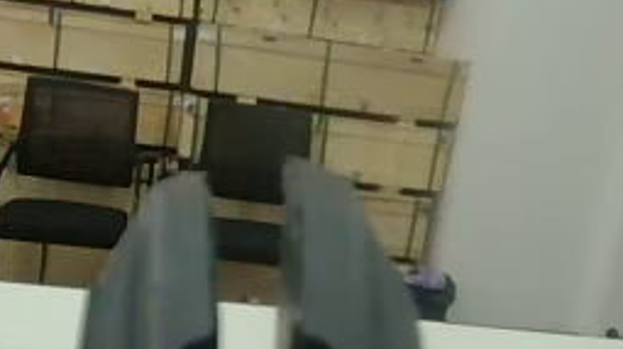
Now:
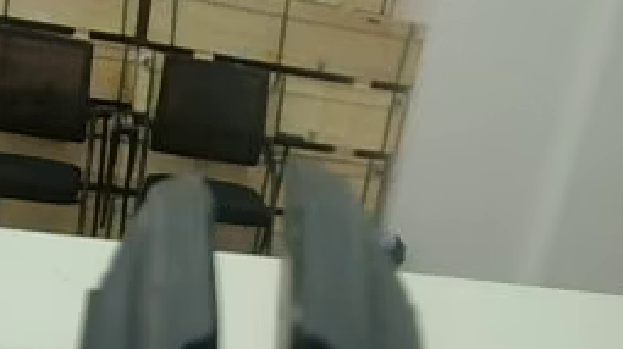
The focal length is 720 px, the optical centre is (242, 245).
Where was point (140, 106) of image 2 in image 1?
[185, 150]
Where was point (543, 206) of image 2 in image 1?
[598, 243]
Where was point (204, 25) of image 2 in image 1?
[246, 70]
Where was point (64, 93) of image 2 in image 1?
[112, 140]
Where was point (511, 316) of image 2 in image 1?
out of view
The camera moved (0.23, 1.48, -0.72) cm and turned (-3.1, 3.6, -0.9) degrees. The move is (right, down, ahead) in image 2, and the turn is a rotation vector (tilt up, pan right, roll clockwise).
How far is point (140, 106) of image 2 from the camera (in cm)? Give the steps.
In image 1: (185, 150)
Lens distortion: small
With the camera's turn undone = (185, 150) rotated by (3.1, -3.6, 0.9) degrees = (140, 108)
Shift in y = 108 - 106 = 2 px, too small to triangulate
Depth: about 293.4 cm
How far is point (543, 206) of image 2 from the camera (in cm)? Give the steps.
In image 1: (598, 243)
Lens distortion: small
With the camera's turn undone = (598, 243) rotated by (3.1, -3.6, 0.9) degrees = (544, 210)
Shift in y = 210 - 206 = 4 px, too small to triangulate
Depth: about 289.9 cm
